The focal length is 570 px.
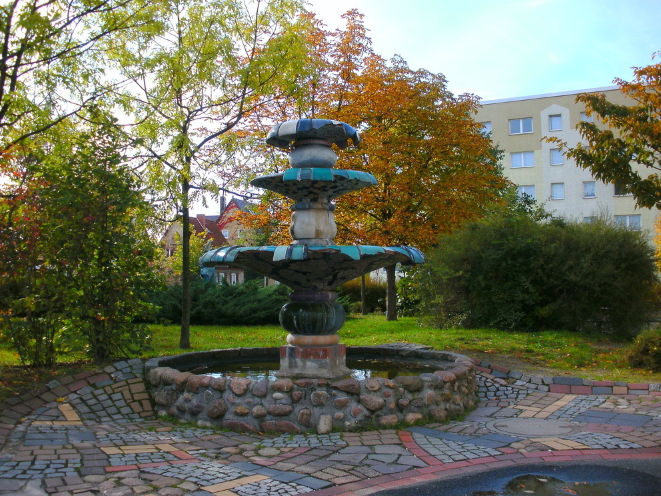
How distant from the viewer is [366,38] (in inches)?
613

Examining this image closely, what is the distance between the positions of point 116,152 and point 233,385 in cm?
417

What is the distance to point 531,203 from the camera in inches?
1073

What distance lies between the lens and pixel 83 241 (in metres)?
7.65

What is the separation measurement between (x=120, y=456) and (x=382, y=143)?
463 inches

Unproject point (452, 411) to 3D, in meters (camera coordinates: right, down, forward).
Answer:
(1.43, 1.91, 6.69)

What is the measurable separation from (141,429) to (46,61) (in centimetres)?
524

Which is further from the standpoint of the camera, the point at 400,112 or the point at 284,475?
the point at 400,112

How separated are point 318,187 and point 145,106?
554 centimetres

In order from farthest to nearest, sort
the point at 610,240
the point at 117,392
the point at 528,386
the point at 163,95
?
the point at 610,240, the point at 163,95, the point at 528,386, the point at 117,392

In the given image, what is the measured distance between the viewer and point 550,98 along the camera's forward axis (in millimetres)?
37330

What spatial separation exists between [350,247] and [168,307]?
1144 cm

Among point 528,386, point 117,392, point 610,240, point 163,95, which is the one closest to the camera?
point 117,392

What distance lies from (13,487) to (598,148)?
10.9 metres

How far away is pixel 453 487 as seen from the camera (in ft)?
14.2

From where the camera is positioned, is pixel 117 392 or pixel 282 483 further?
pixel 117 392

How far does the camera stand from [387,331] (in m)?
15.1

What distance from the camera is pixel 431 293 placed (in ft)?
51.6

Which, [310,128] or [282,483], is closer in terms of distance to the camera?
[282,483]

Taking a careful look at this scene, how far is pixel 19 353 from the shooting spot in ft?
24.7

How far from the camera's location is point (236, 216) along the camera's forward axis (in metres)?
15.0

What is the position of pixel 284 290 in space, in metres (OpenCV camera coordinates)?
(-1.54, 1.40, 18.89)

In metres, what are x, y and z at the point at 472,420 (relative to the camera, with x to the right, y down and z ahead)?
(1.67, 2.02, 6.67)
